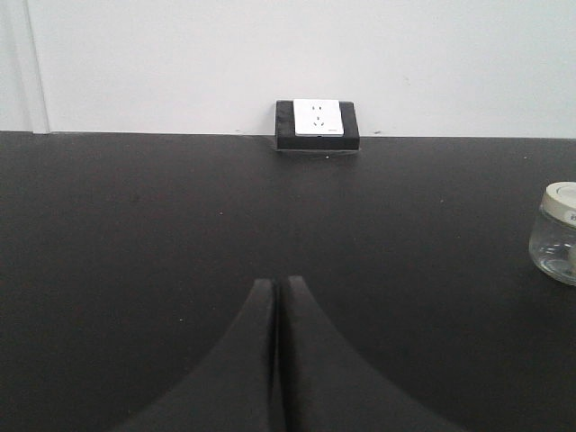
1. Would you need to slide right to line up with the lid at (559, 200)? (Y/N)
Y.
2. Tell me how much farther the gripper must advance to line up with the lid at (559, 200).
10.6 in.
